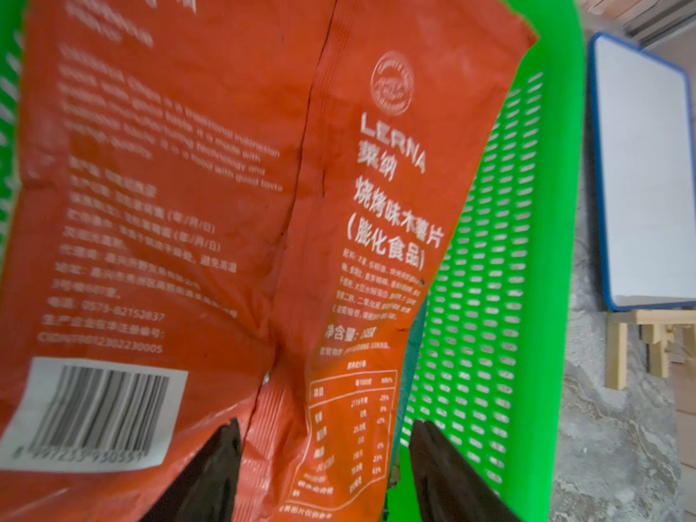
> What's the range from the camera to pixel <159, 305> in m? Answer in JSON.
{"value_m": 0.097}
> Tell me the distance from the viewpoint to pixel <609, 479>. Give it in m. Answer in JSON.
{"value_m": 0.334}
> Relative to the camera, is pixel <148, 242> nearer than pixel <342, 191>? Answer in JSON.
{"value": true}
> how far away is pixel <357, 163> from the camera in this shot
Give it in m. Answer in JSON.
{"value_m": 0.118}
